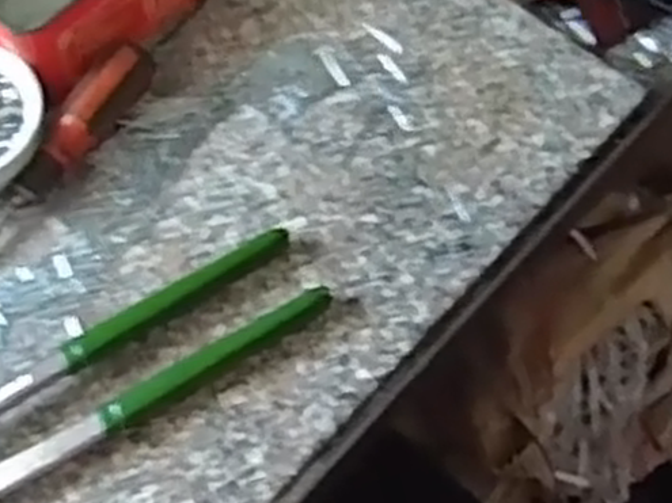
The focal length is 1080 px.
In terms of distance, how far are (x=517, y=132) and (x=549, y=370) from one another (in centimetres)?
49.4

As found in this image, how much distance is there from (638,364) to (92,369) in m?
0.635

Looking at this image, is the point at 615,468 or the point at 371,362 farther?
the point at 615,468

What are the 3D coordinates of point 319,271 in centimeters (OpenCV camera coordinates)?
(-0.7, 0.8, 44.5)

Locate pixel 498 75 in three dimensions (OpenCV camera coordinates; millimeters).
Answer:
(75, -82, 494)

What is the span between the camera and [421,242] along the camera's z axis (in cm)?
45.1

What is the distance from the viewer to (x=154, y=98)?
0.482m

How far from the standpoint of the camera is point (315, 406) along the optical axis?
0.418 m

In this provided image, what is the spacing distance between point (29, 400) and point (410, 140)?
191 mm

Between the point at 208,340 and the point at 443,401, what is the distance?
2.180ft

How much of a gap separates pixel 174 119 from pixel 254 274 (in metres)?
0.084

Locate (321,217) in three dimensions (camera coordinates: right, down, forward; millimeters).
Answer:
(-6, -14, 458)

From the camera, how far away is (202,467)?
15.94 inches

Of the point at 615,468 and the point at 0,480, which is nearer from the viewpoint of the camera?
the point at 0,480

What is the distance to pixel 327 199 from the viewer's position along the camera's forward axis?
46.1 cm

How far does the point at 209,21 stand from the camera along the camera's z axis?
1.668ft

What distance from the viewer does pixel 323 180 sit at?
46.6 cm

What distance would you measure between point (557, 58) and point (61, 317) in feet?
0.822

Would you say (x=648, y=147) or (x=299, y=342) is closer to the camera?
(x=299, y=342)

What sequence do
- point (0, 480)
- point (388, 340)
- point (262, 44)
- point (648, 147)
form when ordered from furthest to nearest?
point (648, 147) → point (262, 44) → point (388, 340) → point (0, 480)

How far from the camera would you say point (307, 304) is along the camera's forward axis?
427mm

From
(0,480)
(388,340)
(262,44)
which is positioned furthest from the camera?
(262,44)

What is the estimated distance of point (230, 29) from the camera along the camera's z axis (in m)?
0.506
